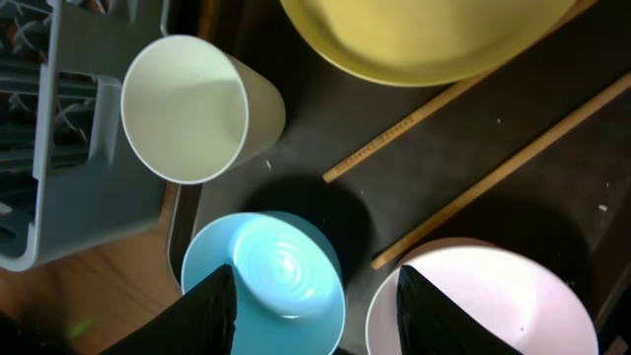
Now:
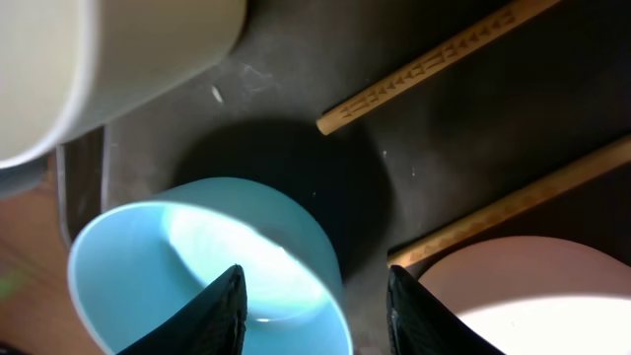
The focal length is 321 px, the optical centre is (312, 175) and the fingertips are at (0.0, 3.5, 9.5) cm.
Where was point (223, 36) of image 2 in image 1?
[273, 133]
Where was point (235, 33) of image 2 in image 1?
[280, 131]
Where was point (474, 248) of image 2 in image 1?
[421, 248]
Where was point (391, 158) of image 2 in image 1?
[366, 196]
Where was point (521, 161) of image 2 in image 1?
[436, 192]
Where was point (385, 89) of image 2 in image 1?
[356, 156]
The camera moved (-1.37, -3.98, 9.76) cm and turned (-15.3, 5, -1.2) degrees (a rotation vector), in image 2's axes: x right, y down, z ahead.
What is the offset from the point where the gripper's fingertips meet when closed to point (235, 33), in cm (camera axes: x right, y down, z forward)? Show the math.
In image 1: (280, 131)
Lens distortion: small
Corrected for the turn = (280, 131) rotated by (15.3, -5, 1.2) degrees = (250, 36)
Disparity in x = 250 - 235 = 15 px
Pixels from centre = 250 - 312 = -62 px
Depth = (focal length * move right - pixels from centre * move ahead) / disparity = (321 * (-1.37) - (-62) * 9.76) / 15 = (-439.77 - (-605.12)) / 15 = 165.35 / 15 = 11.0 cm
Right of the camera = (x - centre x) * depth / focal length = (235 - 312) * 11.0 / 321 = -2.6 cm
Down from the camera = (y - centre y) * depth / focal length = (33 - 175) * 11.0 / 321 = -4.9 cm
From the fingertips = (right, down, depth) - fingertips = (-2.6, -4.9, 11.0) - (0.0, 3.5, 9.5) = (-2.6, -8.4, 1.5) cm
Is that point where the fingertips would close? no
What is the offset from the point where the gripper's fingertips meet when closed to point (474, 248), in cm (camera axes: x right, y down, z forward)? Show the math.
In image 1: (421, 248)
Lens distortion: small
Corrected for the turn = (421, 248) rotated by (15.3, -5, 1.2) degrees = (388, 162)
Disparity in x = 388 - 474 = -86 px
Pixels from centre = 388 - 312 = 76 px
Depth = (focal length * move right - pixels from centre * move ahead) / disparity = (321 * (-1.37) - 76 * 9.76) / (-86) = (-439.77 - 741.76) / (-86) = -1181.53 / (-86) = 13.7 cm
Right of the camera = (x - centre x) * depth / focal length = (474 - 312) * 13.7 / 321 = 6.9 cm
Down from the camera = (y - centre y) * depth / focal length = (248 - 175) * 13.7 / 321 = 3.1 cm
From the fingertips = (right, down, depth) - fingertips = (6.9, 3.1, 13.7) - (0.0, 3.5, 9.5) = (6.9, -0.4, 4.2) cm
Is that point where the fingertips would close? no
